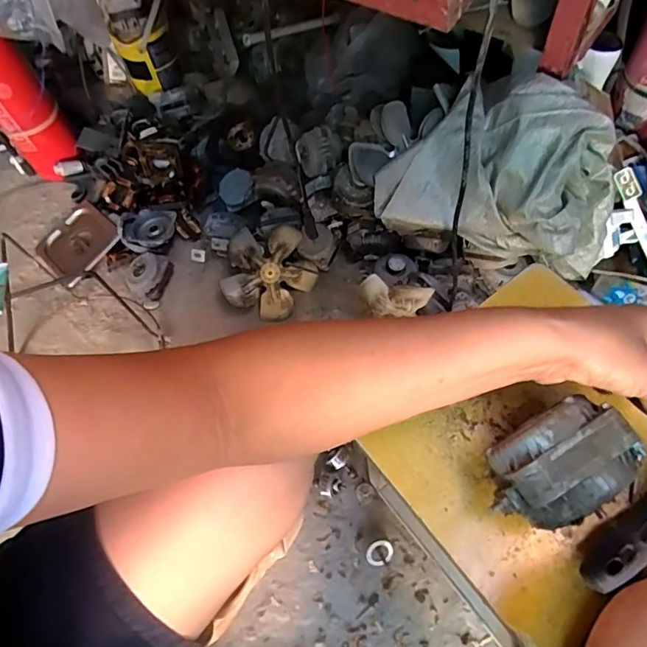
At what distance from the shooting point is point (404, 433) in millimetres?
401

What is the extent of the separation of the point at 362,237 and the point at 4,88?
2.406ft

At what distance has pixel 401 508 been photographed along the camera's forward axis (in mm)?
703

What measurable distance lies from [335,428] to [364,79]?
96.3 centimetres

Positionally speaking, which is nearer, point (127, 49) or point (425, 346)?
point (425, 346)

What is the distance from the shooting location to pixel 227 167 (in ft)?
3.39

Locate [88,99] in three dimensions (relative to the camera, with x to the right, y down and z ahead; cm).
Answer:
(-59.6, -56.8, 124.0)

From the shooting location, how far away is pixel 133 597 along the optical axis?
1.107 feet

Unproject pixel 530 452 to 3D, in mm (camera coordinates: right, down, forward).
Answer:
(132, 83, 313)

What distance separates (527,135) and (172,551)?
679 millimetres

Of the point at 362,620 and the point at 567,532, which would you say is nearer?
the point at 567,532

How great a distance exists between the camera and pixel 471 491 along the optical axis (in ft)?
1.24

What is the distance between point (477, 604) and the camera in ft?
2.10

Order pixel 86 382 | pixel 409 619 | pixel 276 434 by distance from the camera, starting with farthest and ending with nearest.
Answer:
pixel 409 619, pixel 276 434, pixel 86 382

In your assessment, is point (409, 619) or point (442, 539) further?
point (409, 619)

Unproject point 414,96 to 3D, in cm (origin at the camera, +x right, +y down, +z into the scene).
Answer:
(20.1, -50.3, 108.4)

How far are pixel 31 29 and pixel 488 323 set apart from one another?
70.7cm

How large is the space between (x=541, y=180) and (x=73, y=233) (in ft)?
3.04

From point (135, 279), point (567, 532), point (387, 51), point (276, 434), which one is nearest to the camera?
point (276, 434)

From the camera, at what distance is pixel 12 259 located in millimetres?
1031

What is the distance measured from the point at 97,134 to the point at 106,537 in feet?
3.55

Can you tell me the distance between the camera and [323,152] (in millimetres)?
858

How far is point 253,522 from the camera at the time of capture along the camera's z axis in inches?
13.77
